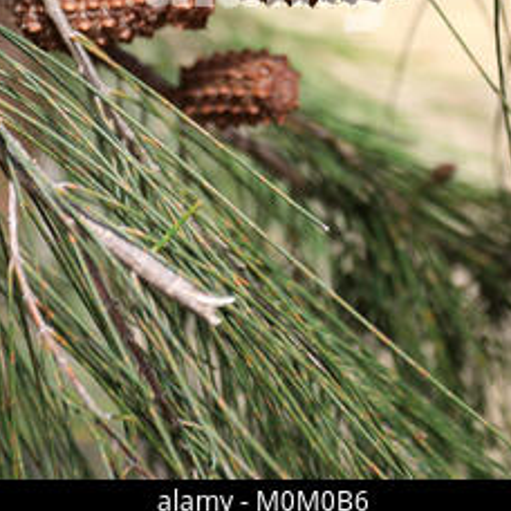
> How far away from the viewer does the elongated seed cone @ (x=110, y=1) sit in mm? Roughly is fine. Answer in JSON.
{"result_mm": 279}
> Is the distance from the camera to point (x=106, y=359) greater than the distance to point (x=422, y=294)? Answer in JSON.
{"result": false}
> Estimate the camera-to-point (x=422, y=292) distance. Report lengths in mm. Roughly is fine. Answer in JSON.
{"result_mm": 354}
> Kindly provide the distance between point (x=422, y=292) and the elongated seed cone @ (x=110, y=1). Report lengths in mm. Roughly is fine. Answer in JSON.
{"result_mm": 109}
